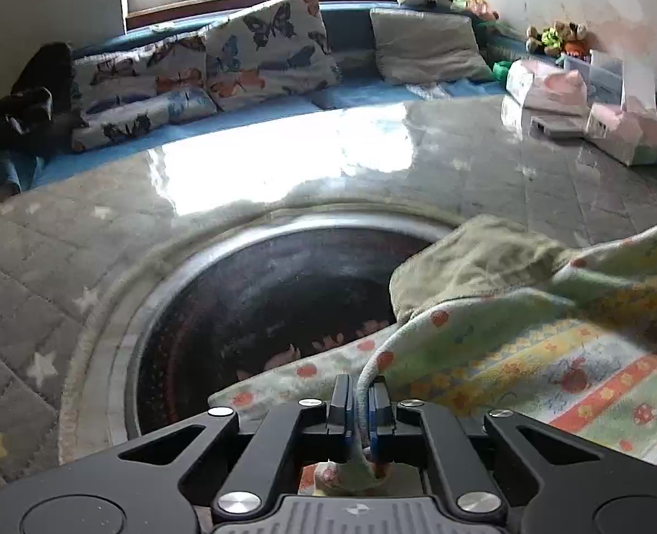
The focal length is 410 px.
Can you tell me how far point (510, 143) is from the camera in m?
0.429

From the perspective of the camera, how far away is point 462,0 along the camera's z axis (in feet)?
6.577

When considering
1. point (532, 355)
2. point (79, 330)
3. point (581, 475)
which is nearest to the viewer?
point (581, 475)

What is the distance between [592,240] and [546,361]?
0.567 ft

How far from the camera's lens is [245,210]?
324 millimetres

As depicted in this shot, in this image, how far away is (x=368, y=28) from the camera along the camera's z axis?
1.793 metres

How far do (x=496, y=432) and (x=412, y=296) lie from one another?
14.5 cm

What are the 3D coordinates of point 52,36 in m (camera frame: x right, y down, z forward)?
(-1.268, -1.050, 1.323)

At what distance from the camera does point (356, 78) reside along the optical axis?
185.8 centimetres

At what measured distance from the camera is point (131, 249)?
11.44 inches

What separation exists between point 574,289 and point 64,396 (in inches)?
11.47

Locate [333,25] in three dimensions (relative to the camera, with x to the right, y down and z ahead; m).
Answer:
(0.004, -1.161, 1.734)

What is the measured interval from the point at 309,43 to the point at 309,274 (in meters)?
1.722

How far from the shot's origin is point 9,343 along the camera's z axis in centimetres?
21.6

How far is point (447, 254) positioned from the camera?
240 millimetres

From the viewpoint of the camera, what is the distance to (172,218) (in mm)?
320

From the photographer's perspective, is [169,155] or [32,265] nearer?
[32,265]

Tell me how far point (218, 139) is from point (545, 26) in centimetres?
219.9

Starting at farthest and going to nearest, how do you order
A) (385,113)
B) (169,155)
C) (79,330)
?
(385,113) > (169,155) > (79,330)

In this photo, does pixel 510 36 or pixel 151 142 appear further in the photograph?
pixel 510 36

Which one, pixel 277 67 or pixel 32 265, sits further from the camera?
pixel 277 67

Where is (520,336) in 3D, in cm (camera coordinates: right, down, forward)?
(9.1, 3.3, 17.9)

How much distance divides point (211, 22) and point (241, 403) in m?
1.860
